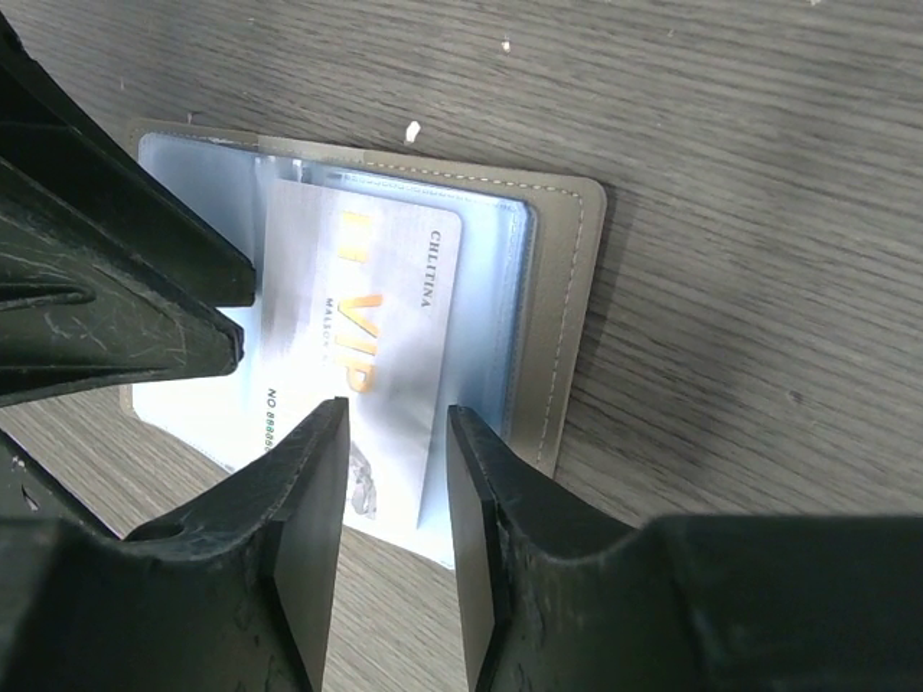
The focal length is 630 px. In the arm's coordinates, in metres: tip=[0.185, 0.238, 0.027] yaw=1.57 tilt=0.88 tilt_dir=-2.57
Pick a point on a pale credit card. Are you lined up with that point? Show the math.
Pale credit card: at (367, 339)
Spot straight below the gripper: (409, 411)
Error right in the image ≈ -0.011 m
Error up in the image ≈ 0.017 m
Image right, in the arm's axes = (cos(yaw), sin(yaw)) = (cos(1.57), sin(1.57)) = (0.001, 1.000)
Image up, in the arm's axes = (-sin(yaw), cos(yaw)) = (-1.000, 0.001)
Move = error right · image right + error up · image up = -0.011 · (0.001, 1.000) + 0.017 · (-1.000, 0.001) = (-0.017, -0.011) m
New position = tip + move = (0.185, 0.238) + (-0.017, -0.011) = (0.168, 0.227) m
Distance to move = √((-0.017)² + (-0.011)²) = 0.02025 m
Lined up (within 0.02 m)? 0.02025 ≥ 0.02, so no
